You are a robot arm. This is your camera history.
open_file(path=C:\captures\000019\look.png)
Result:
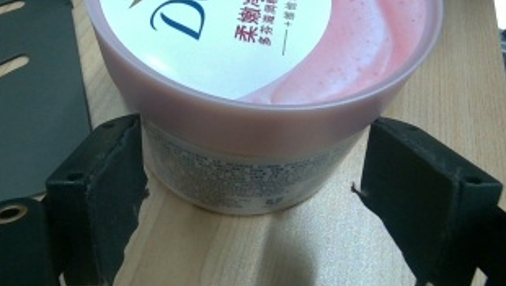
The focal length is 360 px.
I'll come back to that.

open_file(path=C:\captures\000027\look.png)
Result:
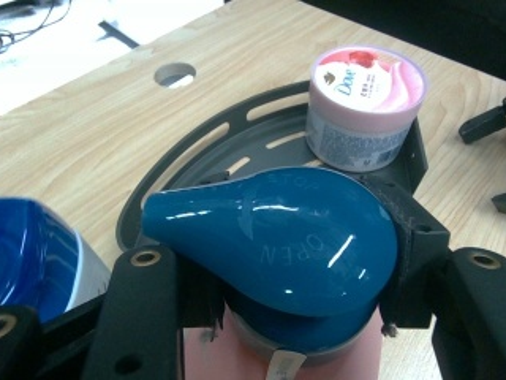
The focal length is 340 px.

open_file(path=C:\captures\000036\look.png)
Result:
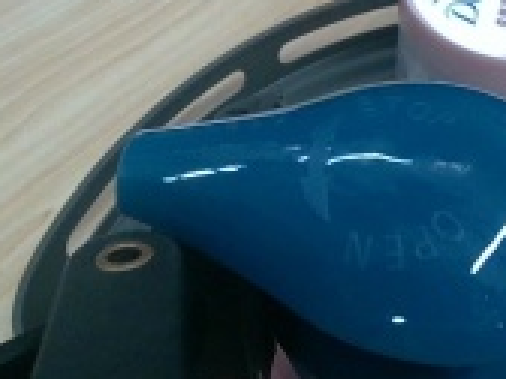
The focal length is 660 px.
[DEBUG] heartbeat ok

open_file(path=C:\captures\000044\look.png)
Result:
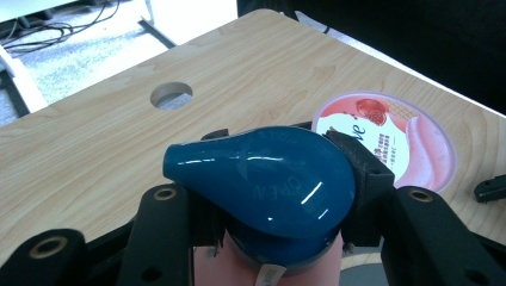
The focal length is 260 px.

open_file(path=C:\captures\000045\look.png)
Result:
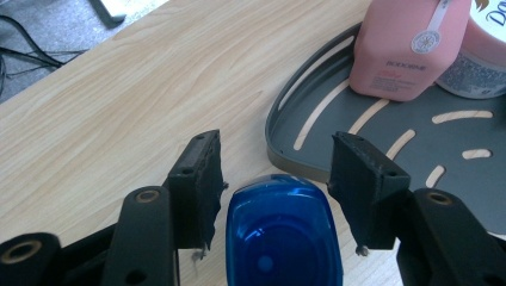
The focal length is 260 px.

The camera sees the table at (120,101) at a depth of 11.5 inches.
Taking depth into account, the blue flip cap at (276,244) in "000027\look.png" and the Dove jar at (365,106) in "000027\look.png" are 8.7 inches apart.
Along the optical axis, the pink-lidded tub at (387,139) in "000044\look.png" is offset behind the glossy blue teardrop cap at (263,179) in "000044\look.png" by 4.2 inches.
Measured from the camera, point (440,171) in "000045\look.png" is 9.2 inches away.
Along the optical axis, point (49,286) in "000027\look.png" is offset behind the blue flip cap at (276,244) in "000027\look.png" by 1.0 inches.
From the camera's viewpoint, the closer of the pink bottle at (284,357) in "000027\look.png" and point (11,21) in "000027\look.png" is the pink bottle at (284,357) in "000027\look.png".
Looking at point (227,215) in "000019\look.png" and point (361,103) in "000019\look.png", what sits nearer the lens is point (361,103) in "000019\look.png".
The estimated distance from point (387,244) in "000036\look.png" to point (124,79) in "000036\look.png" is 11.9 inches.
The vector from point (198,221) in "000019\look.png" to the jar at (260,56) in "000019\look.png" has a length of 2.9 inches.
